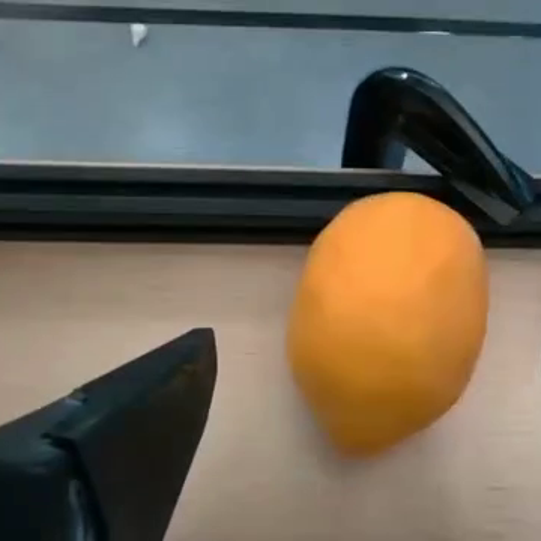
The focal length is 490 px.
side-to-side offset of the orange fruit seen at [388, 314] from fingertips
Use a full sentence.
To be in line with the orange fruit seen at [388, 314], the fingertips should slide 2 mm right.
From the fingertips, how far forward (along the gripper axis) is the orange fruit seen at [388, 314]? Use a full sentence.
For the fingertips to be even with the orange fruit seen at [388, 314], the arm must advance 19 mm.
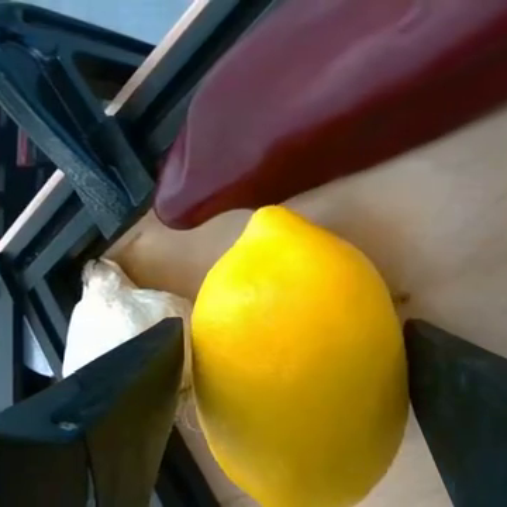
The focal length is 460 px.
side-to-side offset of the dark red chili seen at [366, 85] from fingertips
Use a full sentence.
To be in line with the dark red chili seen at [366, 85], the fingertips should slide 10 mm right.
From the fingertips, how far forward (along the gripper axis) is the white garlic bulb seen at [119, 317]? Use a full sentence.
For the fingertips to be even with the white garlic bulb seen at [119, 317], the arm must advance 13 mm.
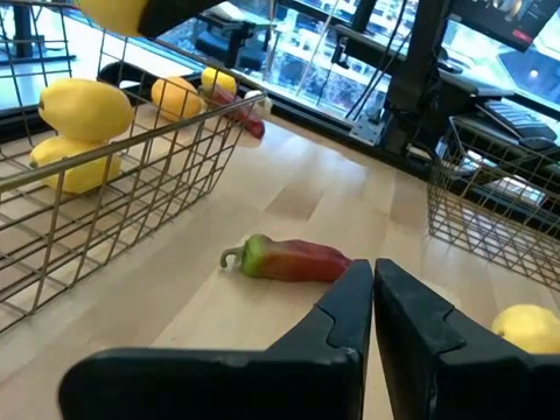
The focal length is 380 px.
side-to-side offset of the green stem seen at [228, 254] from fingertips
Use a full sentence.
To be in line with the green stem seen at [228, 254], the fingertips should slide 97 mm left.
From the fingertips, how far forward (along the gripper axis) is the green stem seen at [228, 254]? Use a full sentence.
For the fingertips to be even with the green stem seen at [228, 254], the arm must advance 197 mm.
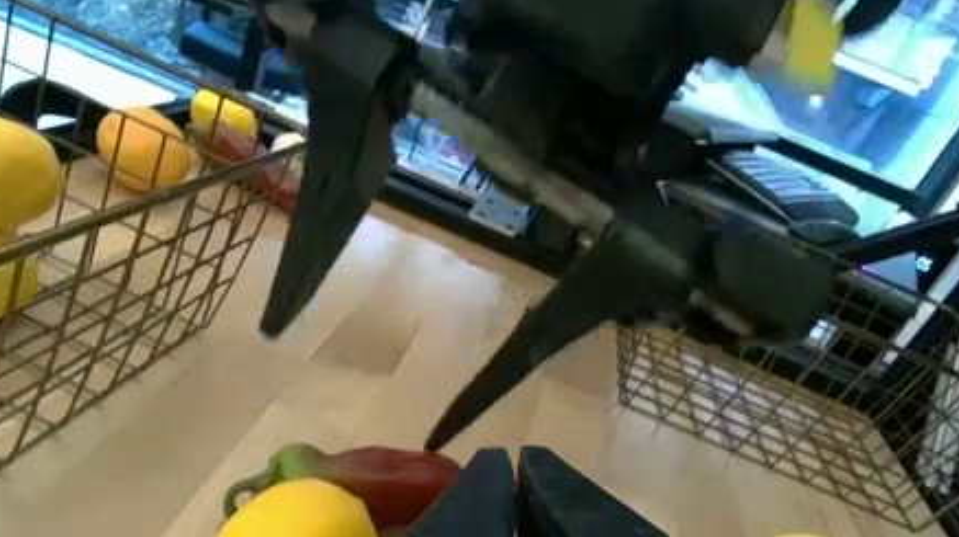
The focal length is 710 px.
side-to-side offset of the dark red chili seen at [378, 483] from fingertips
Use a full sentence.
To be in line with the dark red chili seen at [378, 483], the fingertips should slide 32 mm left.
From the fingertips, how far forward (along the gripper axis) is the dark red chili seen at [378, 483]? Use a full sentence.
For the fingertips to be even with the dark red chili seen at [378, 483], the arm must advance 168 mm.
